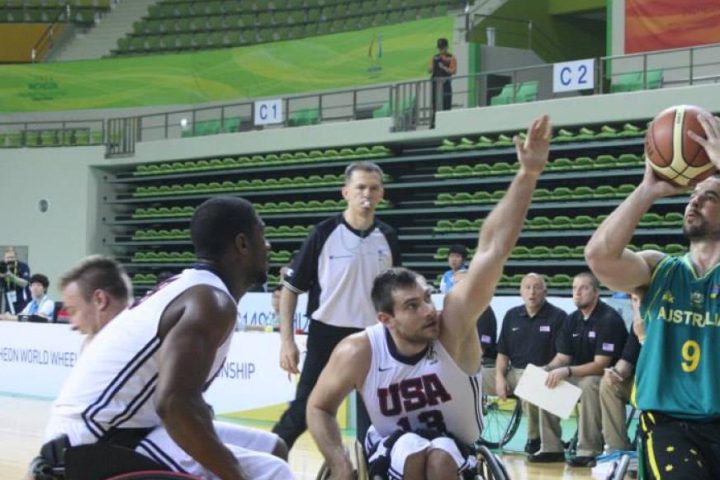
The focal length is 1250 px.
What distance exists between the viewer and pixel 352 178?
5.34 m

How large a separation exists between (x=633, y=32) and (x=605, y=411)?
851 cm

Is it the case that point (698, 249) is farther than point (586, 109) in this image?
No

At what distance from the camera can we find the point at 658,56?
14088 millimetres

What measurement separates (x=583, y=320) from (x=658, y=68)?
5.95 meters

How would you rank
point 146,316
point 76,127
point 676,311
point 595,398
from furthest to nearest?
1. point 76,127
2. point 595,398
3. point 676,311
4. point 146,316

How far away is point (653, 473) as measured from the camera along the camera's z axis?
362 centimetres

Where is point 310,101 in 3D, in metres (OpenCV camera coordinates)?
(-0.78, -2.19, 19.74)

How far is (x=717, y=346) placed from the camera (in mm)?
3633

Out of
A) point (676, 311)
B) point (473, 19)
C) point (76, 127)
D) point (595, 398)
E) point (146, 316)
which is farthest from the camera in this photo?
point (76, 127)

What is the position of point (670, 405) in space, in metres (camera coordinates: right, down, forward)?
(0.91, 0.49, 3.67)

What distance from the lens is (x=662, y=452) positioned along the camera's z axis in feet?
11.8

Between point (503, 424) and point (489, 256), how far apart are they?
6742 mm

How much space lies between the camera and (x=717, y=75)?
524 inches

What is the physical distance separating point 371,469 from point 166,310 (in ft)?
3.86

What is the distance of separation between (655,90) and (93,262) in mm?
10353

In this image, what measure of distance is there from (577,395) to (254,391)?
3679 mm

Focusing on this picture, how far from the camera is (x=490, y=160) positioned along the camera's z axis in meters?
15.5

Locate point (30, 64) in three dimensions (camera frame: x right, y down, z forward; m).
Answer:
(-6.11, -3.25, 23.22)

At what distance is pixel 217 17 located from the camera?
23.5m

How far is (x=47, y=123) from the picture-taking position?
22342 millimetres

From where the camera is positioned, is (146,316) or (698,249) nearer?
(146,316)

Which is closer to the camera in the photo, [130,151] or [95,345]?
[95,345]
